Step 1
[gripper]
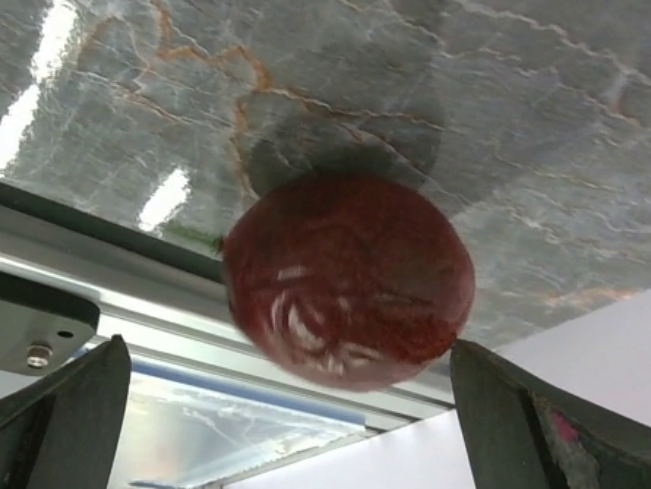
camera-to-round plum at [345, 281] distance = 13.4 cm.
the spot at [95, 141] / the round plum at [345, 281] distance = 7.4 cm.
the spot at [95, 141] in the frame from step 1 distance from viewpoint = 14.6 cm.
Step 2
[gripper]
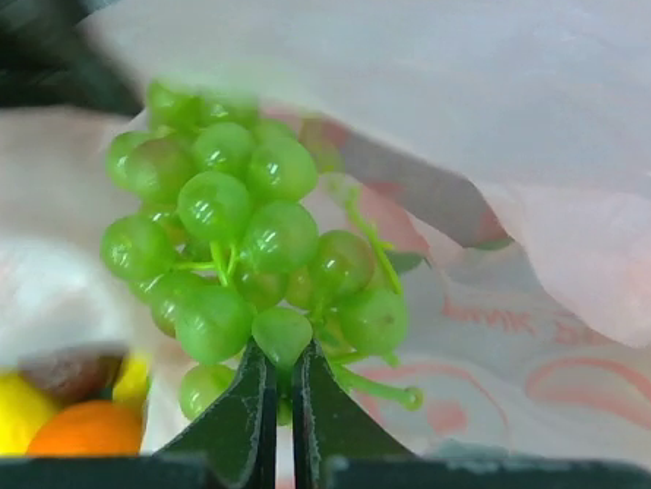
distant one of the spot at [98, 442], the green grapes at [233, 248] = The spot at [98, 442].
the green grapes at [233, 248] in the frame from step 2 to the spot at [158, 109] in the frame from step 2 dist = 6.0 cm.
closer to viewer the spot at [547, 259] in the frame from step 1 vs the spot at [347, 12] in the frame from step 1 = The spot at [347, 12] in the frame from step 1.
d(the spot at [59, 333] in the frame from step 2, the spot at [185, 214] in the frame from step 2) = 7.3 cm.
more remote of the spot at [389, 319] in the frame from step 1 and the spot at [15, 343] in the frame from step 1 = The spot at [15, 343] in the frame from step 1.
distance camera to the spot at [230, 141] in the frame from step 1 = 14.8 cm.
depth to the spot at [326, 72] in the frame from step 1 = 13.2 cm.
